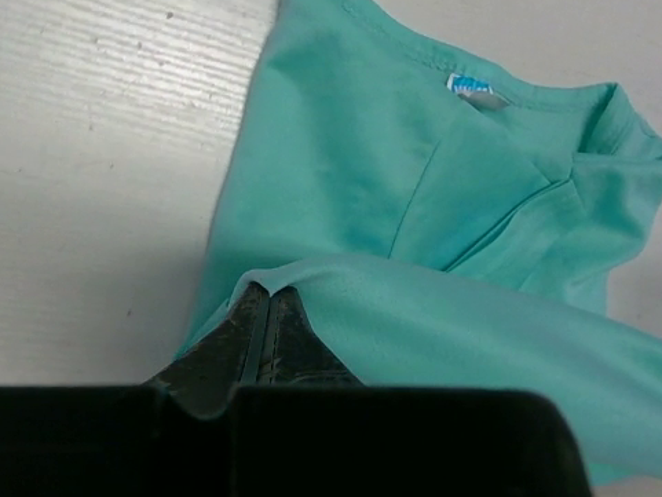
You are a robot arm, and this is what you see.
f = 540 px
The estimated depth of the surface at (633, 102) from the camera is 322 mm.
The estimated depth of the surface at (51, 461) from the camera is 31 mm.
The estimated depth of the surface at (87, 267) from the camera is 242 mm.
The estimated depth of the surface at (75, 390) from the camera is 34 mm.
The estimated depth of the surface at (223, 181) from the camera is 255 mm.
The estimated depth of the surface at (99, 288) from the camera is 245 mm.
